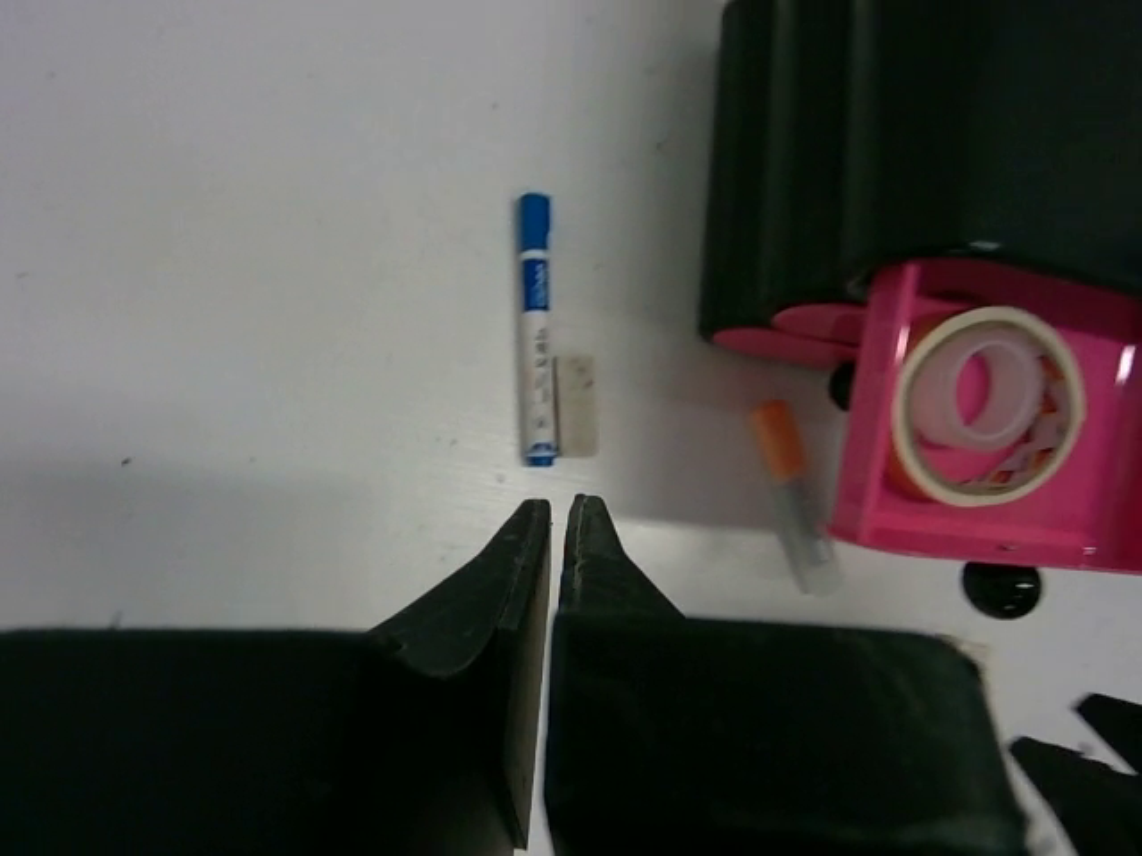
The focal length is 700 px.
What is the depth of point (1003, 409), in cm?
29.5
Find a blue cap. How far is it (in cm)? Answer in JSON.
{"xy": [532, 204], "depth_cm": 36.3}
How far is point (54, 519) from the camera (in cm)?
29.9
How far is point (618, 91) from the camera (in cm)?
39.6
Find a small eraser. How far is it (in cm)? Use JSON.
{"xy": [577, 409], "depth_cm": 36.5}
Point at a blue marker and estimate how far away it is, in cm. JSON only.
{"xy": [541, 450], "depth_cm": 35.5}
